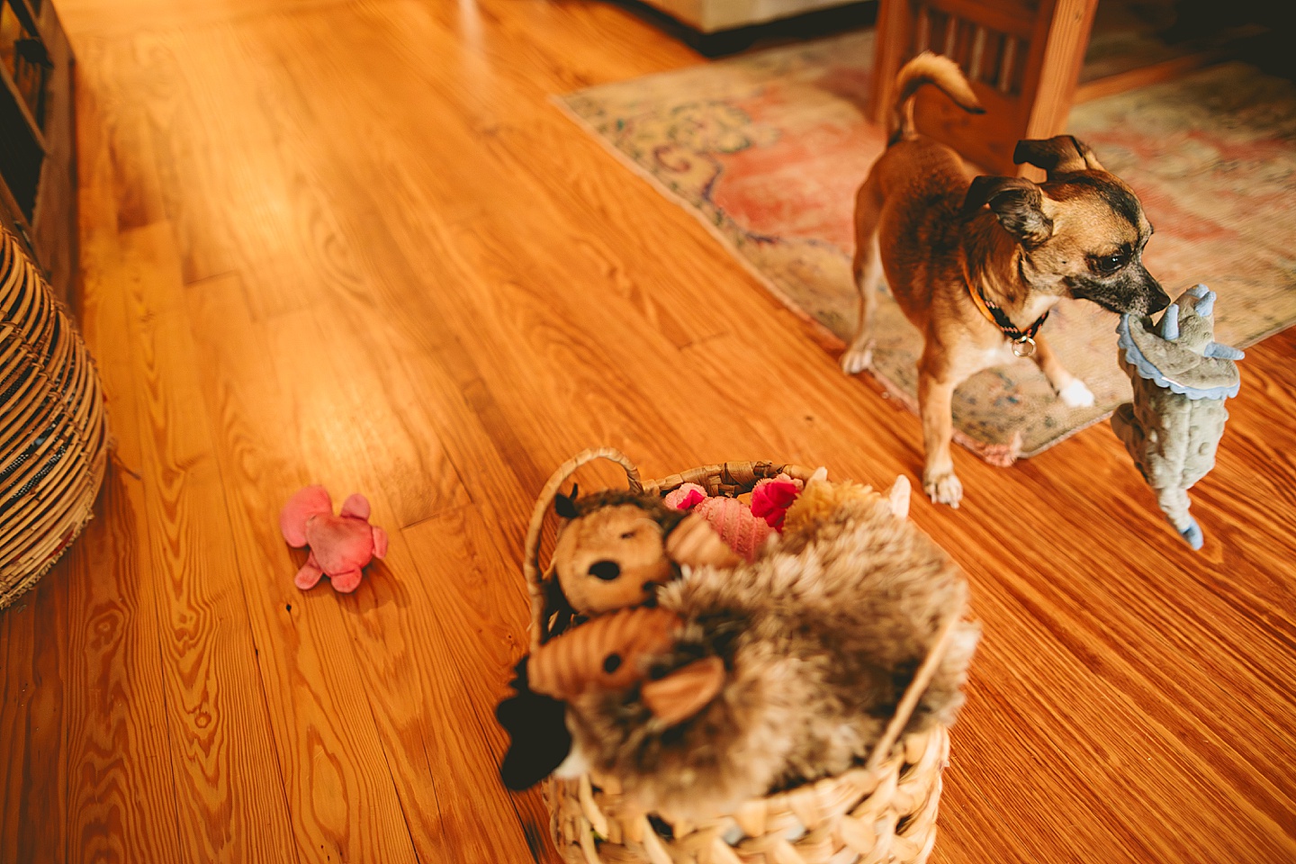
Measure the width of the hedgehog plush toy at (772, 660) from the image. around 0.194m
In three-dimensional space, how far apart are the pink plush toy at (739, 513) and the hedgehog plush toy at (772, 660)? around 0.183m
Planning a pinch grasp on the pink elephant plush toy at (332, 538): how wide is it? around 0.101m
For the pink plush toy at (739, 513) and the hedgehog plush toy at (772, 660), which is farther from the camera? the pink plush toy
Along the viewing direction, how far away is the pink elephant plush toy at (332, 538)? around 0.840m
